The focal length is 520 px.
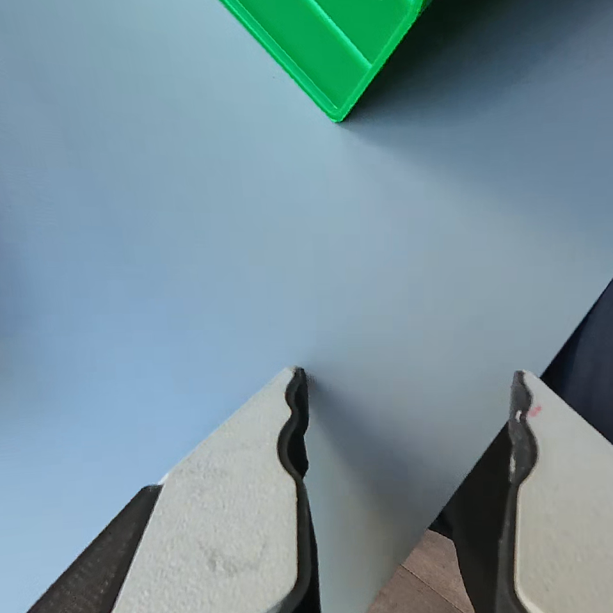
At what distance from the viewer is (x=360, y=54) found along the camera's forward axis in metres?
0.155

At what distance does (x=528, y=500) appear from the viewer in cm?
7.7

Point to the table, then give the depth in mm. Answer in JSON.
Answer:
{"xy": [63, 205], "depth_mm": 169}

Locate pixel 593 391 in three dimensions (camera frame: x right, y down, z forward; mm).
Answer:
(88, 25, 143)

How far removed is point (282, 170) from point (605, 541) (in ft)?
0.461

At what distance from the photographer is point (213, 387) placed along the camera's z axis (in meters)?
0.156

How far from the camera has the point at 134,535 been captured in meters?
0.083

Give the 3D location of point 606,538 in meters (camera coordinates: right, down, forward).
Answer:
(0.046, 0.035, 0.067)

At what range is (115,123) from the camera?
0.176 meters

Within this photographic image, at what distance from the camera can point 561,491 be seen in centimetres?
7.8

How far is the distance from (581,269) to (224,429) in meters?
0.132

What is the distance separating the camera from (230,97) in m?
0.181

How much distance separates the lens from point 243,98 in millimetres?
181
